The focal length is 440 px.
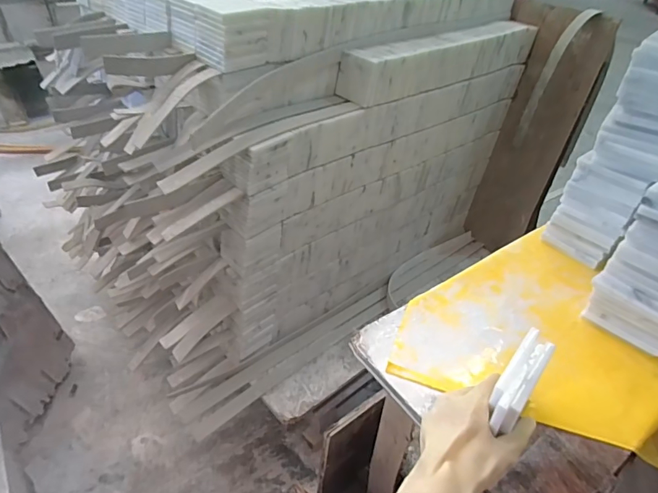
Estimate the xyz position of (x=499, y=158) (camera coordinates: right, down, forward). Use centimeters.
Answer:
(57.5, -29.7, 148.3)

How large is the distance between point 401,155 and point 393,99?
173 millimetres

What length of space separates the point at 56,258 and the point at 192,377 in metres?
1.074

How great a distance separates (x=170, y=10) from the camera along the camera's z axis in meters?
0.913

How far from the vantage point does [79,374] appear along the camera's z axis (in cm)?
145.3

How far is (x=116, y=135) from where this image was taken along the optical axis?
981 mm

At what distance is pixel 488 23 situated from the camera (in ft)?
4.228

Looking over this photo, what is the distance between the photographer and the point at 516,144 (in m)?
1.404

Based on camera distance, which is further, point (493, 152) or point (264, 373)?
point (493, 152)

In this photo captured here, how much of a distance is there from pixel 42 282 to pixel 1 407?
28.66 inches

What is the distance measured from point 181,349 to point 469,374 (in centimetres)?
71.6

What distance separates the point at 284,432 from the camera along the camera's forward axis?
127.9 cm

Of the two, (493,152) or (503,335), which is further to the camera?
(493,152)

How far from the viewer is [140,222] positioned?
3.649 feet

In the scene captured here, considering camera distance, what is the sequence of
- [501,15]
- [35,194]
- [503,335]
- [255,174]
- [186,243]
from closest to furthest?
[503,335] → [255,174] → [186,243] → [501,15] → [35,194]

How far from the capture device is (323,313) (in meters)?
1.317

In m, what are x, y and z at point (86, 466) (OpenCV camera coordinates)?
(-0.675, 0.613, 1.226)

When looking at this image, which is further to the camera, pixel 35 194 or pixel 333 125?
pixel 35 194

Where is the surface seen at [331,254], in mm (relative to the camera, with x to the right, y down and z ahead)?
(8, 23, 1210)

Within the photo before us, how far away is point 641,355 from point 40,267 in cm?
204.4

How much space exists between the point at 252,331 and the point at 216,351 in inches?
6.18

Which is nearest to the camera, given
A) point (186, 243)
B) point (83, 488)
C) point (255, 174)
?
point (255, 174)

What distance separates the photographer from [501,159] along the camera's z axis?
147.9cm
